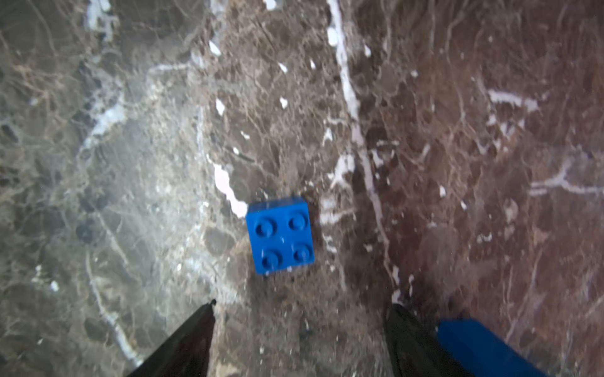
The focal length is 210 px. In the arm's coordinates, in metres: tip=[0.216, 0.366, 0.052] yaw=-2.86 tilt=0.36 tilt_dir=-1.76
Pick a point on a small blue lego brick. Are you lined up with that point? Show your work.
Small blue lego brick: at (277, 221)
Spot straight below the gripper: (289, 269)
Offset right in the image ≈ -0.009 m
Offset up in the image ≈ 0.035 m
Image right, in the arm's axes = (cos(yaw), sin(yaw)) = (cos(-2.86), sin(-2.86)) = (-0.961, -0.278)
Image up, in the arm's axes = (-sin(yaw), cos(yaw)) = (0.278, -0.961)
Move = offset right × image right + offset up × image up = -0.009 × (-0.961, -0.278) + 0.035 × (0.278, -0.961) = (0.018, -0.031) m
New position = tip + move = (0.216, 0.366) + (0.018, -0.031) = (0.234, 0.335) m
Distance to move = √(0.018² + (-0.031)²) = 0.036 m
Lined up (within 0.02 m)? 0.036 ≥ 0.02, so no
